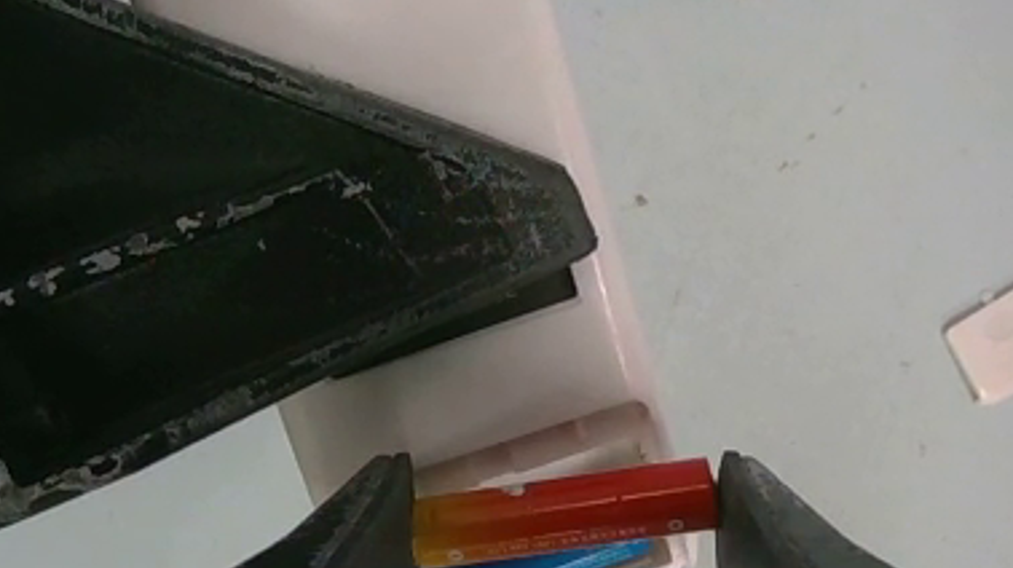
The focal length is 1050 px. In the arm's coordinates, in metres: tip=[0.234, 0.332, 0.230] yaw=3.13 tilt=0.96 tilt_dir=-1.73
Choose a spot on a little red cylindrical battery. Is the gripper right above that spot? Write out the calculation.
Little red cylindrical battery: at (655, 502)
Going straight down, the gripper lands at: (566, 481)
Error right in the picture ~ 0.010 m
Error up in the picture ~ -0.003 m
Picture right, in the arm's axes = (cos(yaw), sin(yaw)) = (cos(3.13), sin(3.13)) = (-1.000, 0.012)
Picture up, in the arm's axes = (-sin(yaw), cos(yaw)) = (-0.012, -1.000)
Move = error right * picture right + error up * picture up = 0.010 * (-1.000, 0.012) + (-0.003) * (-0.012, -1.000) = (-0.010, 0.003) m
Goal = tip + move = (0.234, 0.332) + (-0.010, 0.003) = (0.224, 0.335) m
Length of the move = sqrt((-0.010)**2 + 0.003**2) = 0.010 m
Lined up (within 0.02 m)? 0.010 < 0.02, so yes
